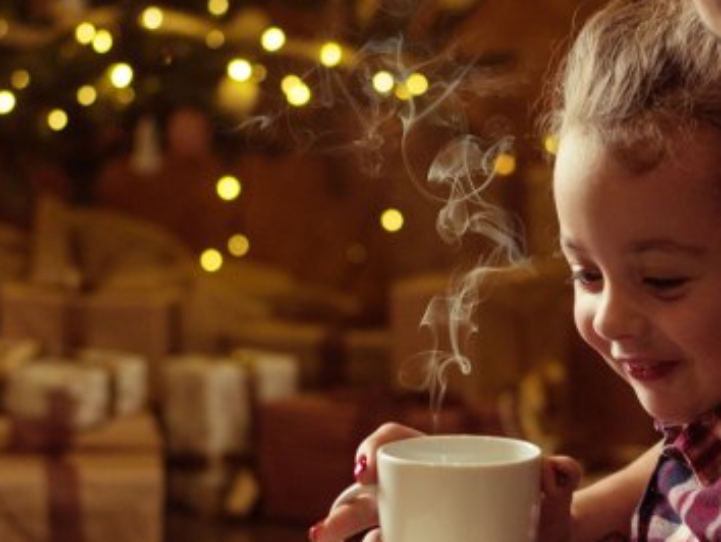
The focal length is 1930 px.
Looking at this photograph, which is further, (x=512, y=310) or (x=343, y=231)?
(x=343, y=231)

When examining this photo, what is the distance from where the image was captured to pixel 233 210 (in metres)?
3.78

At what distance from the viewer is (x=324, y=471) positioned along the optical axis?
2.78 meters

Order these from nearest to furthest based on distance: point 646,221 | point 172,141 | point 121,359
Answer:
point 646,221
point 121,359
point 172,141

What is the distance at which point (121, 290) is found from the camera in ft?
9.89

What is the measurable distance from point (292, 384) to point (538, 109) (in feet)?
4.98

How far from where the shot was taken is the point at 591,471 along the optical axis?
9.37ft

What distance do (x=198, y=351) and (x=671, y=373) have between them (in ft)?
6.52

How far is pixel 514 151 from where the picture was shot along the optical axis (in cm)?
329

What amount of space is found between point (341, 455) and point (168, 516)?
0.94 feet

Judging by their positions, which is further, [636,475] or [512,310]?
[512,310]

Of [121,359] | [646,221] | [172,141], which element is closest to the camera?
[646,221]

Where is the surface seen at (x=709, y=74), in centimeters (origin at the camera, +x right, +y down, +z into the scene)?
(20, -11, 109)

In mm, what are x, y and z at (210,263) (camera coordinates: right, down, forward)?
(-272, -12, 3565)

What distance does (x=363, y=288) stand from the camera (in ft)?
12.0

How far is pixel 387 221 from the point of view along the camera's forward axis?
3179mm

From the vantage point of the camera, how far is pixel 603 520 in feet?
3.99

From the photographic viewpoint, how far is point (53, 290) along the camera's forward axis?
3021mm

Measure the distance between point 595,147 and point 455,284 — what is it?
1.84 m

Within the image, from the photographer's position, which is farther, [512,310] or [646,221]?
[512,310]

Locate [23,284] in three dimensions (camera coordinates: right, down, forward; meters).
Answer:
(-0.52, 0.02, 3.05)

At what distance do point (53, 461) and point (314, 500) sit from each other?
1.26ft

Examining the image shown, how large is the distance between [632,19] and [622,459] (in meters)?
1.83
